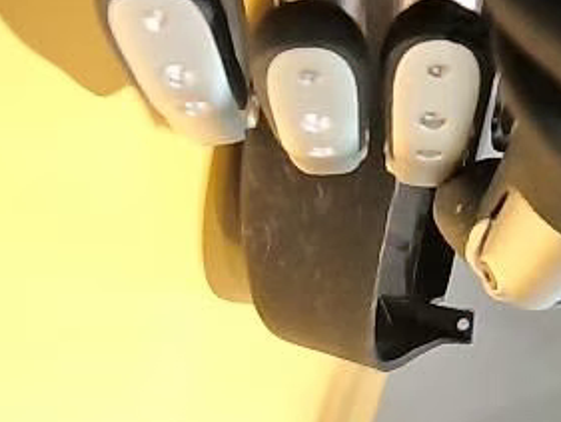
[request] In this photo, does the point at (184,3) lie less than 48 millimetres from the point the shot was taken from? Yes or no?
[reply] no
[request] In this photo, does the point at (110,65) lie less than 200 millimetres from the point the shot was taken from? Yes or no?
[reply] yes
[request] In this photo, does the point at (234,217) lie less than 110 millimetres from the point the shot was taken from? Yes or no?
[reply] no
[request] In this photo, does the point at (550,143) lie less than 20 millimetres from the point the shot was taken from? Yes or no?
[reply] no
